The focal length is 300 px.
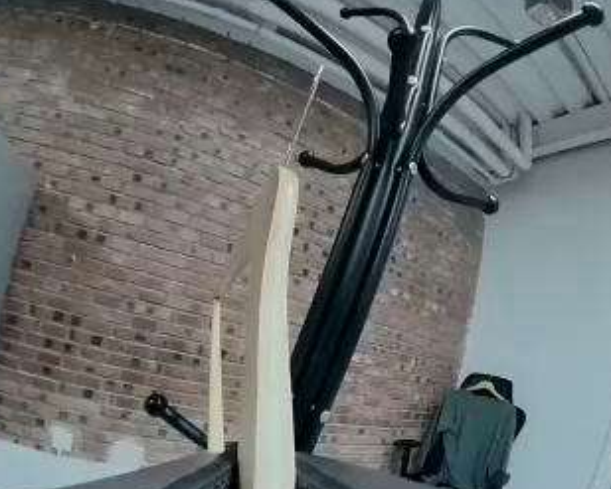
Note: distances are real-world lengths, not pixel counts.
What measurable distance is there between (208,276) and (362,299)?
3.545 feet

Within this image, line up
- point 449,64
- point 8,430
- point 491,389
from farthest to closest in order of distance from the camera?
point 449,64
point 491,389
point 8,430

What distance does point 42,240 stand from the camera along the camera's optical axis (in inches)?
36.82

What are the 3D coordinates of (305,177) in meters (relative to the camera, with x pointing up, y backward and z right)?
(0.338, -1.505, 0.003)

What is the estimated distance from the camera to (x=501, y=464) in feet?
3.866

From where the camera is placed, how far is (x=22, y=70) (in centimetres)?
94.1

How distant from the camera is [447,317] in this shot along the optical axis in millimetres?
1822

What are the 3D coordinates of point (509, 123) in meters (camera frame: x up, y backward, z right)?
(0.871, -1.905, 1.428)

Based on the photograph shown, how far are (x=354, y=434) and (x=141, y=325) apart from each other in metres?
1.251

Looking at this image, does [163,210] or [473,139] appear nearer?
[163,210]

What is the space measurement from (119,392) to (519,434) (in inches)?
81.53

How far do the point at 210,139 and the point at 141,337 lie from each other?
93.6 centimetres

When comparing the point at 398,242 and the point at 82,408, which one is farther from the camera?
the point at 398,242

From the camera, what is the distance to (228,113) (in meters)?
1.377

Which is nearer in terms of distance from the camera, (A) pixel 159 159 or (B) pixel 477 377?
(A) pixel 159 159

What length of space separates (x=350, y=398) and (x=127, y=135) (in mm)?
1681

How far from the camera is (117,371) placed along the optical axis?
100.0 cm

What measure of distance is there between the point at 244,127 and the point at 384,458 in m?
1.986

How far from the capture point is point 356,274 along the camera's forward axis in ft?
0.843

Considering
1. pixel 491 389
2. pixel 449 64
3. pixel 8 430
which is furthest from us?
pixel 449 64

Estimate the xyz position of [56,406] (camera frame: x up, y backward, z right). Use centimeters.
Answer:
(-64.7, -85.4, -102.5)

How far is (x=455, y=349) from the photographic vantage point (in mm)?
1832

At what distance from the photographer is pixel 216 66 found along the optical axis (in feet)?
4.568
